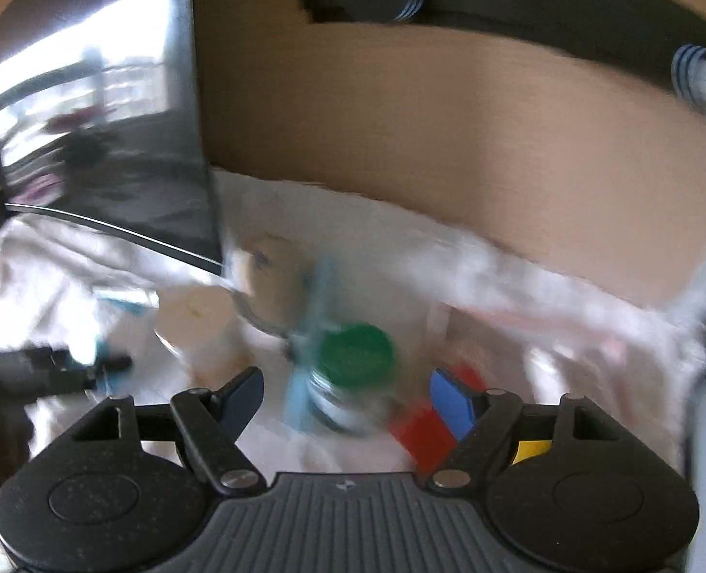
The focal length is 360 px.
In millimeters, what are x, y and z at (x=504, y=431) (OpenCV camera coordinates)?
(34, 32, 70)

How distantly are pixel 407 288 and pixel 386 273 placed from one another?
2.5 centimetres

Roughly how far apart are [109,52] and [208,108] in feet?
0.55

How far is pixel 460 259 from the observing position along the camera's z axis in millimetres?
340

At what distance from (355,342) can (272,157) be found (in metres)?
0.25

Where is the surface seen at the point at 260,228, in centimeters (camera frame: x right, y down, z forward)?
(-10.3, -6.5, 38.8)

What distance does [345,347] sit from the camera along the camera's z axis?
271 mm

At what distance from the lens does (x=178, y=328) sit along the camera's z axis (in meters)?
0.26

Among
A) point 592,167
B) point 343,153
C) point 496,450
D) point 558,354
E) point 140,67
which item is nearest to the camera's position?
point 496,450

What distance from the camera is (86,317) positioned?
1.105ft

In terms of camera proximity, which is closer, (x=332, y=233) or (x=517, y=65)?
(x=517, y=65)

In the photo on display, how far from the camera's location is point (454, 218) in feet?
1.16

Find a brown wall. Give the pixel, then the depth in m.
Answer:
(438,132), 0.304 m

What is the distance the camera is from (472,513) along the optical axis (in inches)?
1.89

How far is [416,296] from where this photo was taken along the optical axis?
35.1cm

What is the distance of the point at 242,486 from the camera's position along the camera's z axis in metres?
0.05

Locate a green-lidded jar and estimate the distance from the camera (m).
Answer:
(353,373), 0.256 m

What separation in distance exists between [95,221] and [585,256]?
60.5 centimetres

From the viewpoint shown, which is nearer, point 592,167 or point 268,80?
point 592,167

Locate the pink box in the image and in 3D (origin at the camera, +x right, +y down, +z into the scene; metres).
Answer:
(558, 344), at (0.199, 0.055, 0.302)
